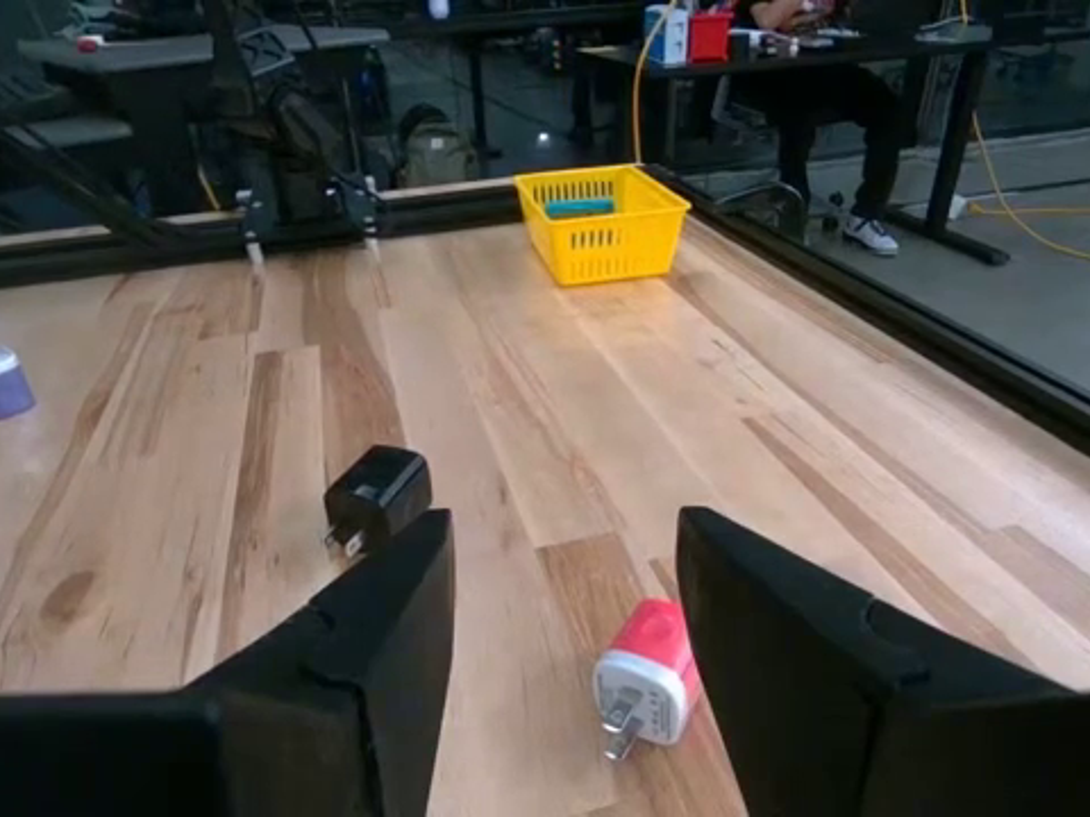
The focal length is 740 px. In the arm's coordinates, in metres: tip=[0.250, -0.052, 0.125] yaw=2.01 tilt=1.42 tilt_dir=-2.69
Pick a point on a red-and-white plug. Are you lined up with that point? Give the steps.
Red-and-white plug: pixel (643, 679)
Going straight down, the gripper lands: below the picture
Error right in the picture ≈ 0.023 m
Error up in the picture ≈ 0.067 m
Picture right, in the arm's axes = (cos(yaw), sin(yaw)) = (cos(2.01), sin(2.01)) = (-0.425, 0.905)
Picture up, in the arm's axes = (-sin(yaw), cos(yaw)) = (-0.905, -0.425)
Move = error right × picture right + error up × picture up = 0.023 × (-0.425, 0.905) + 0.067 × (-0.905, -0.425) = (-0.070, -0.008) m
Target = tip + move = (0.250, -0.052) + (-0.070, -0.008) = (0.180, -0.060) m
Distance to move = √((-0.070)² + (-0.008)²) = 0.070 m
Lined up (within 0.02 m)? 0.070 ≥ 0.02, so no
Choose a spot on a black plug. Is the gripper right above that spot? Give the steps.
Black plug: pixel (375, 498)
Going straight down, the gripper lands: below the picture
Error right in the picture ≈ -0.073 m
Error up in the picture ≈ 0.166 m
Picture right, in the arm's axes = (cos(yaw), sin(yaw)) = (cos(2.01), sin(2.01)) = (-0.425, 0.905)
Picture up, in the arm's axes = (-sin(yaw), cos(yaw)) = (-0.905, -0.425)
Move = error right × picture right + error up × picture up = -0.073 × (-0.425, 0.905) + 0.166 × (-0.905, -0.425) = (-0.119, -0.137) m
Target = tip + move = (0.250, -0.052) + (-0.119, -0.137) = (0.131, -0.189) m
Distance to move = √((-0.119)² + (-0.137)²) = 0.181 m
Lined up (within 0.02 m)? 0.181 ≥ 0.02, so no
